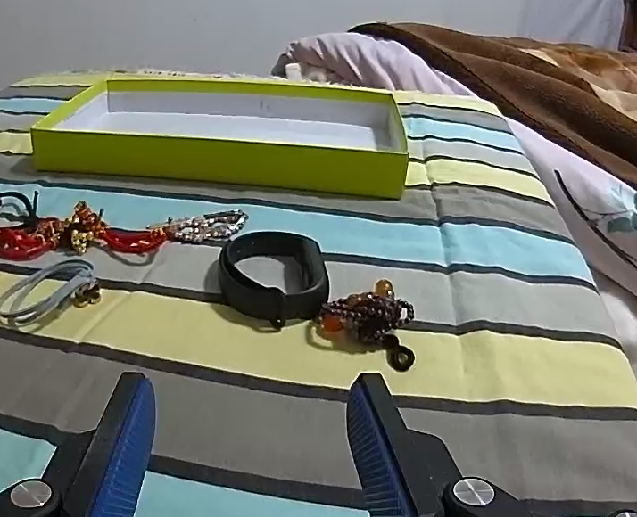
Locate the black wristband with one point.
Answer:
(272, 277)

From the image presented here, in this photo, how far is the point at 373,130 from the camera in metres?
0.486

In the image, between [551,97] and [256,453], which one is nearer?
[256,453]

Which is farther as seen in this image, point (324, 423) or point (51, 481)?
point (324, 423)

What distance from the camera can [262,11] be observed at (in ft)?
4.727

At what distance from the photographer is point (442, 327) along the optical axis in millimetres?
265

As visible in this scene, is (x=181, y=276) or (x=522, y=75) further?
(x=522, y=75)

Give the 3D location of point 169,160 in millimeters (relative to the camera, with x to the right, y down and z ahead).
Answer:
(-102, -68, 366)

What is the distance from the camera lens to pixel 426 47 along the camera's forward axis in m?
0.798

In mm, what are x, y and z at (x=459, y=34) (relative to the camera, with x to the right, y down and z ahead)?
(244, -369, 843)

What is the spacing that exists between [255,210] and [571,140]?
513 millimetres

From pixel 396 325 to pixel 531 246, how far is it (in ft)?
0.445

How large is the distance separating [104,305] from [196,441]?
0.099 m

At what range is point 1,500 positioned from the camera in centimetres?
6.8

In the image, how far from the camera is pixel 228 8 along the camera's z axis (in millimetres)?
1395

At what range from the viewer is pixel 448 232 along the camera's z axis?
33.8cm

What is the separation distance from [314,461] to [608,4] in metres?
2.487

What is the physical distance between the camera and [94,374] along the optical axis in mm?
214
